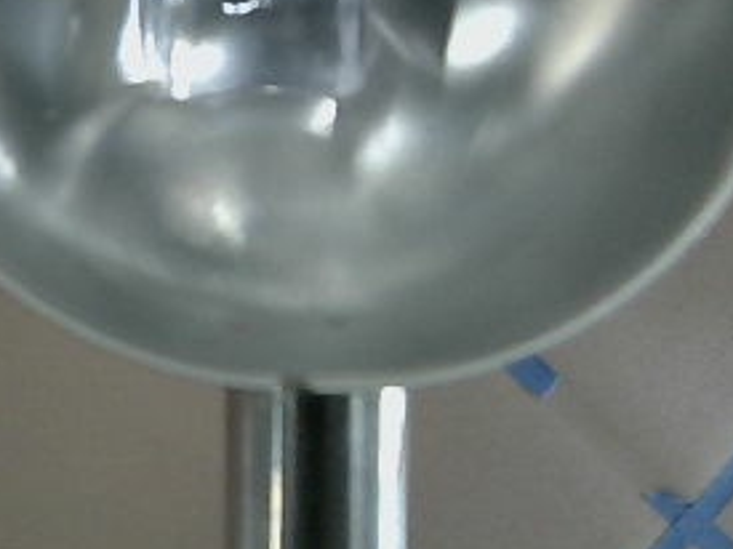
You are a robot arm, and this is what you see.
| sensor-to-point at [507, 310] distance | 12.8 cm |
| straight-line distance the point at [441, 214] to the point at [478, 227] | 0.4 cm |
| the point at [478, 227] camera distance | 13.4 cm |
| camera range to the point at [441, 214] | 13.4 cm |
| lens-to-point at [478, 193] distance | 13.6 cm |
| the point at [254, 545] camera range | 11.6 cm |
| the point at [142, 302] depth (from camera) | 12.2 cm |
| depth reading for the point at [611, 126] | 13.7 cm |
